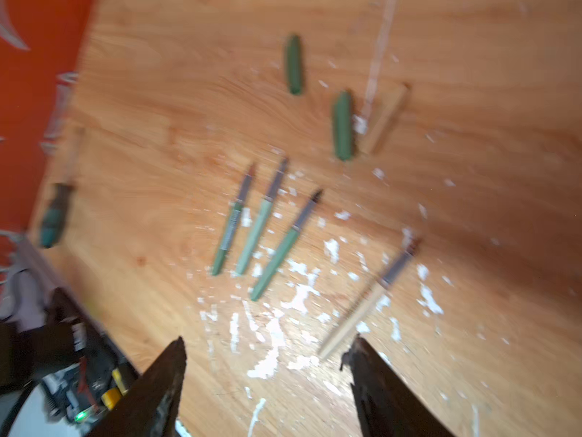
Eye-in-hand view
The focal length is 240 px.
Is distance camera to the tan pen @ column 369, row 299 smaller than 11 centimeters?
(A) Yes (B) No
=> B
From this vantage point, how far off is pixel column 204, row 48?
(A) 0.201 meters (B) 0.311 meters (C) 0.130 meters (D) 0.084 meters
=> B
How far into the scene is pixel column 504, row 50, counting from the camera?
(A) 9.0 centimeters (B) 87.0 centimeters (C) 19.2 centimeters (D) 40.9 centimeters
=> C
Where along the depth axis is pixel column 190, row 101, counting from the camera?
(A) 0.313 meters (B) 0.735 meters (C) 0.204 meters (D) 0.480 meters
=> A
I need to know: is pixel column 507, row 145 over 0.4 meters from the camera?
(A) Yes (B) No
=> B
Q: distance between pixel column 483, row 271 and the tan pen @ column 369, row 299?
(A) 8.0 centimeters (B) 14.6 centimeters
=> A
